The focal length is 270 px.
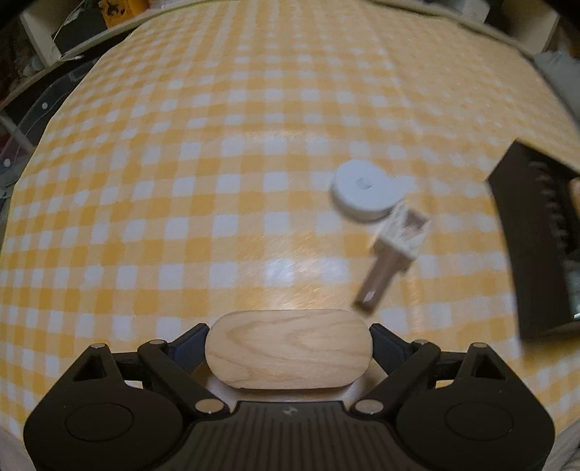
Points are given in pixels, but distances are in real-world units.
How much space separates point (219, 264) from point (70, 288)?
136 millimetres

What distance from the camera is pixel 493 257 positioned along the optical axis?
19.2 centimetres

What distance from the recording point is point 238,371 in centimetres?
11.9

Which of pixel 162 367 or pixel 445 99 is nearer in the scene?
pixel 162 367

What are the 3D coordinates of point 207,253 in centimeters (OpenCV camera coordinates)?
(-5.7, -0.7, 18.4)

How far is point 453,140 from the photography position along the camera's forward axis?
0.771 ft

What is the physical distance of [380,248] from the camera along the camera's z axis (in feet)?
0.61

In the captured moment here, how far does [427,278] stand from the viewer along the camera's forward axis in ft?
0.60

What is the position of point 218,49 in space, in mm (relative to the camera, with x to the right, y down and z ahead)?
(-92, -282, 264)

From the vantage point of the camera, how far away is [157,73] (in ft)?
0.82

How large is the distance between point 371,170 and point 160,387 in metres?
0.20

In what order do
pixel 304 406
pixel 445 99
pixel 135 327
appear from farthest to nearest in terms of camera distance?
pixel 445 99, pixel 135 327, pixel 304 406

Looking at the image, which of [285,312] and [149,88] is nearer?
[285,312]

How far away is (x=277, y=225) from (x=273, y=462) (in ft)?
0.54

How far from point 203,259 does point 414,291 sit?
0.15 meters

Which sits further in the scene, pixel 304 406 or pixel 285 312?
pixel 285 312

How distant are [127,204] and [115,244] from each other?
0.04 meters

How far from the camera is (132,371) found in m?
0.08

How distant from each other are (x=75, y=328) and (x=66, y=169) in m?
0.17

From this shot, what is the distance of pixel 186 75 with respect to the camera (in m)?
0.25

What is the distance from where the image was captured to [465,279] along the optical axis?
18.4 cm

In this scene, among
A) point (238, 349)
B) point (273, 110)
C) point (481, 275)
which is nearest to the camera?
point (238, 349)

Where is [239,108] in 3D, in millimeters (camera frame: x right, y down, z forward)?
(-49, -153, 232)
